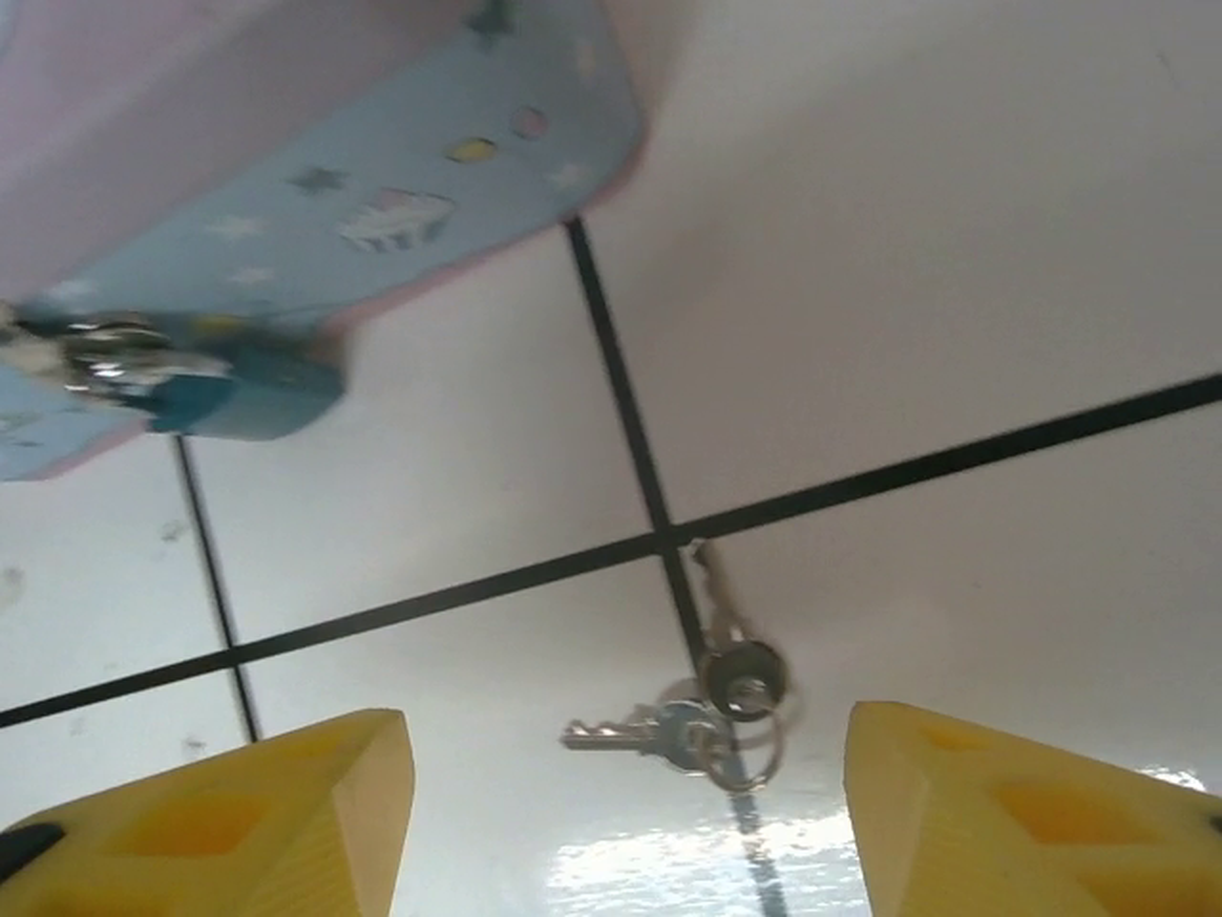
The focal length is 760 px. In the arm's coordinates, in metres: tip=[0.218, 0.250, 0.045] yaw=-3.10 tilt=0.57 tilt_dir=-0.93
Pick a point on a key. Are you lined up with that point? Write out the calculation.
Key: pixel (669, 734)
Going straight down, the gripper lands at: (699, 669)
Offset right in the picture ≈ -0.005 m
Offset up in the picture ≈ -0.012 m
Picture right, in the arm's axes = (cos(yaw), sin(yaw)) = (cos(-3.10), sin(-3.10)) = (-0.999, -0.042)
Picture up, in the arm's axes = (-sin(yaw), cos(yaw)) = (0.042, -0.999)
Move = offset right × picture right + offset up × picture up = -0.005 × (-0.999, -0.042) + (-0.012) × (0.042, -0.999) = (0.004, 0.012) m
Goal = tip + move = (0.218, 0.250) + (0.004, 0.012) = (0.222, 0.262) m
Distance to move = √(0.004² + 0.012²) = 0.013 m
Lined up (within 0.02 m)? 0.013 < 0.02, so yes
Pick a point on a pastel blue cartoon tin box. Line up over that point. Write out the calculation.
Pastel blue cartoon tin box: pixel (235, 176)
Going straight down, the gripper lands at: (699, 669)
Offset right in the picture ≈ -0.036 m
Offset up in the picture ≈ 0.068 m
Picture right, in the arm's axes = (cos(yaw), sin(yaw)) = (cos(-3.10), sin(-3.10)) = (-0.999, -0.042)
Picture up, in the arm's axes = (-sin(yaw), cos(yaw)) = (0.042, -0.999)
Move = offset right × picture right + offset up × picture up = -0.036 × (-0.999, -0.042) + 0.068 × (0.042, -0.999) = (0.039, -0.066) m
Goal = tip + move = (0.218, 0.250) + (0.039, -0.066) = (0.257, 0.184) m
Distance to move = √(0.039² + (-0.066)²) = 0.077 m
Lined up before moving (within 0.02 m)? 0.077 ≥ 0.02, so no
